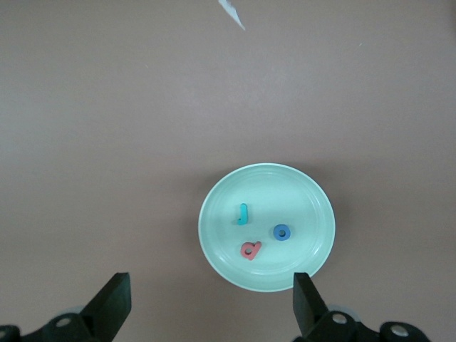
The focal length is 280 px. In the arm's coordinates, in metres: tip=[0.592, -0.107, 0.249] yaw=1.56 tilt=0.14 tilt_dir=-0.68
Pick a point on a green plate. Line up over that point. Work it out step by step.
Green plate: pixel (279, 195)
Where the gripper would land: (237, 182)
Gap right in the image ~ 0.061 m
Gap up in the image ~ -0.021 m
Image right, in the arm's axes = (cos(yaw), sin(yaw)) = (cos(1.56), sin(1.56)) = (0.011, 1.000)
Image up, in the arm's axes = (-sin(yaw), cos(yaw)) = (-1.000, 0.011)
Move = gap right * image right + gap up * image up = 0.061 * (0.011, 1.000) + (-0.021) * (-1.000, 0.011) = (0.022, 0.061) m
Target = tip + move = (0.592, -0.107) + (0.022, 0.061) = (0.614, -0.046) m
Distance to move = sqrt(0.022**2 + 0.061**2) = 0.065 m
Lined up to begin with (within 0.02 m)? 0.065 >= 0.02, so no
